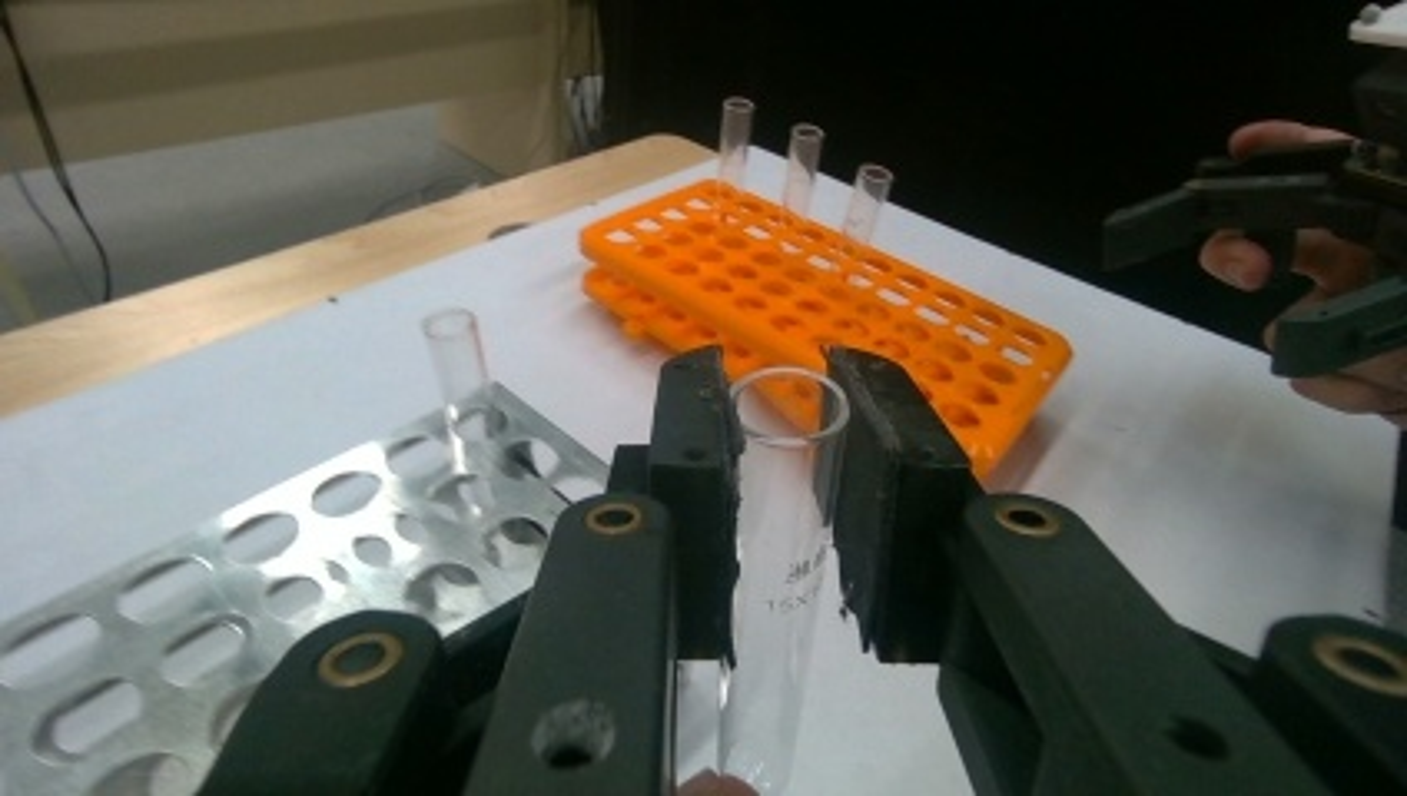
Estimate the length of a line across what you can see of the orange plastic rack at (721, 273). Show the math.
Actual span ≈ 24.5 cm
Edge pixels: (593, 223), (1034, 408)
Span in the image = √((1034 − 593)² + (408 − 223)²) = 478 px
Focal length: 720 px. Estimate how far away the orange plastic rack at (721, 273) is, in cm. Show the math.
Depth = focal length × actual span / span in the image = 720 × 24.5 / 478 = 36.9 cm
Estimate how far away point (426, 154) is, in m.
2.122
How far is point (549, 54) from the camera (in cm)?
173.7
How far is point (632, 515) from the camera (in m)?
0.074
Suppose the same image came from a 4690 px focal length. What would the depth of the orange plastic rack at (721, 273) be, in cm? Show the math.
Depth = focal length × actual span / span in the image = 4690 × 24.5 / 478 = 240.4 cm
